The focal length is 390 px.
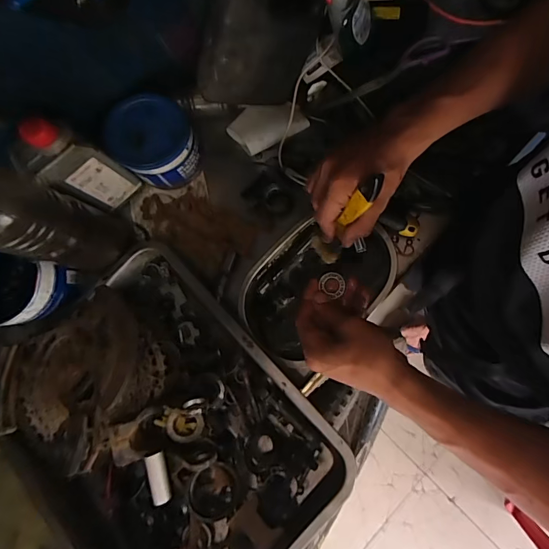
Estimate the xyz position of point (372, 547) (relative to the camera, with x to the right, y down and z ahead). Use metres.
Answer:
(0.314, 0.812, 1.285)

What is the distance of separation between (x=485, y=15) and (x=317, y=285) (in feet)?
1.415

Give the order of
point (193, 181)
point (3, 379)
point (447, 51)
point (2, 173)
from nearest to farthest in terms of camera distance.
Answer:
point (2, 173) → point (447, 51) → point (3, 379) → point (193, 181)

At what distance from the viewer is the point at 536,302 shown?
1.006ft

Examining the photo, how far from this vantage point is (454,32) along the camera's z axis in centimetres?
46.9

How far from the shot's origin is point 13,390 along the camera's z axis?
55.3 cm

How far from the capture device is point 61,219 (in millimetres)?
461

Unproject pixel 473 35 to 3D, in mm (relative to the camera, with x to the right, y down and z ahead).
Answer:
(271, -327, 461)

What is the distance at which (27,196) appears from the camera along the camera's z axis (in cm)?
42.6

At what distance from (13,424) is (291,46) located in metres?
0.553

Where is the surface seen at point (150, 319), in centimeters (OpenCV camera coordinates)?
(-15.0, 5.0, 55.8)

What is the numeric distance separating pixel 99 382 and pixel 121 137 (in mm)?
296

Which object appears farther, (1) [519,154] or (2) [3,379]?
(2) [3,379]

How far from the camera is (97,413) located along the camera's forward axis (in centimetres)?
49.5

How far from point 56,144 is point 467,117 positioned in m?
0.442

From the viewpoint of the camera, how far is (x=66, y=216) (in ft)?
1.532

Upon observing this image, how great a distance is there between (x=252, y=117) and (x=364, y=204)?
26.8 centimetres

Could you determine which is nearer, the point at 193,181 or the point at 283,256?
the point at 283,256

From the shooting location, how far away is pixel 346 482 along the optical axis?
44.0cm

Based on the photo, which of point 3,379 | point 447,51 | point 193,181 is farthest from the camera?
point 193,181

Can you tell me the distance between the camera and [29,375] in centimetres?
56.2

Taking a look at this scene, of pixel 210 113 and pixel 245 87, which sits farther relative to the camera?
pixel 210 113

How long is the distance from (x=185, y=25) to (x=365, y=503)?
4.422 ft
